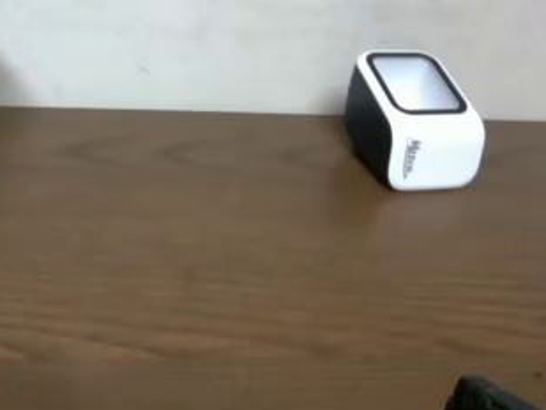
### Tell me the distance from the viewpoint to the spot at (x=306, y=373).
12.9 in

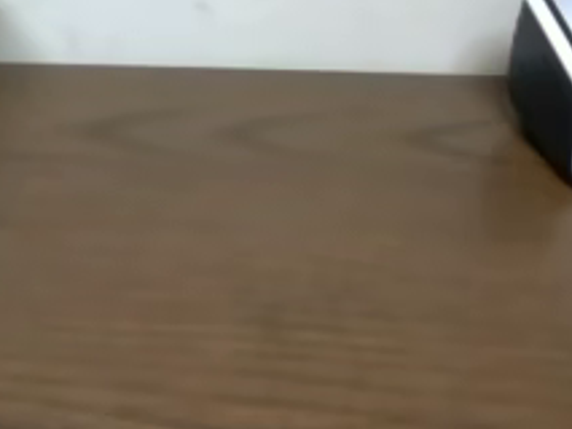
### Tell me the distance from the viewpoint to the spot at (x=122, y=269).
16.2 in

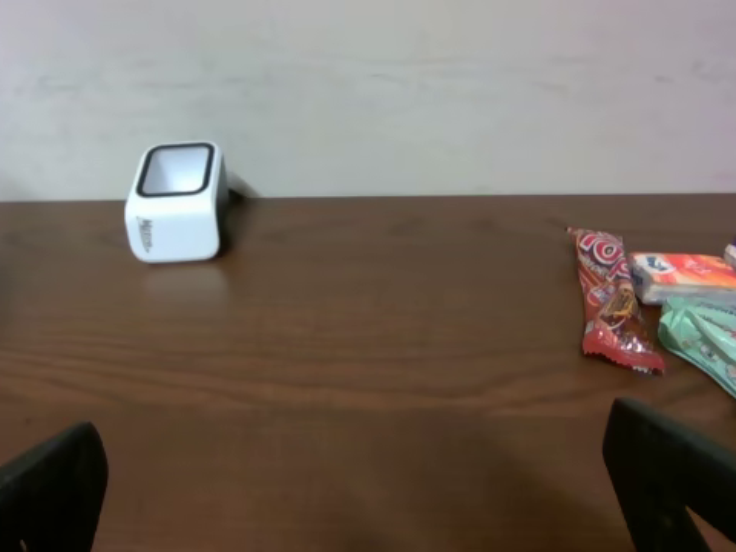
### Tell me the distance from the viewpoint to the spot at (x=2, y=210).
24.1 in

